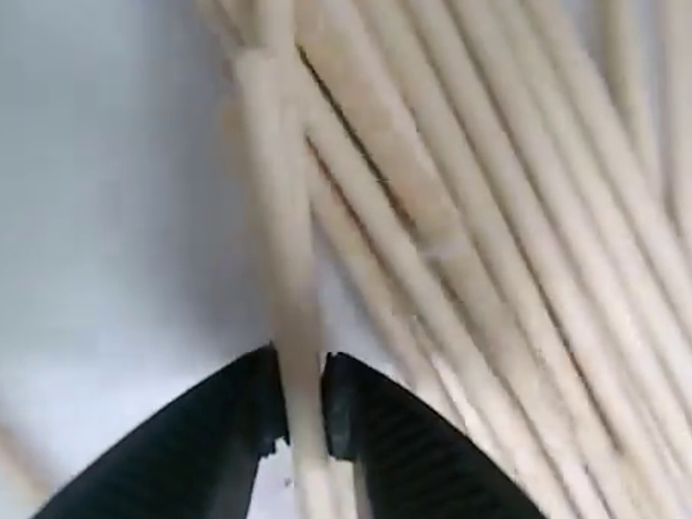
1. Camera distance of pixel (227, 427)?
Around 10.7 cm
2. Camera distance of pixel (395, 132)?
Around 12.5 cm
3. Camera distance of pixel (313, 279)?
Around 12.9 cm
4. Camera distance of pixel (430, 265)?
Around 13.4 cm
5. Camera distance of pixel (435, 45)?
Around 12.2 cm
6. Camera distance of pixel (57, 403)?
Around 13.8 cm
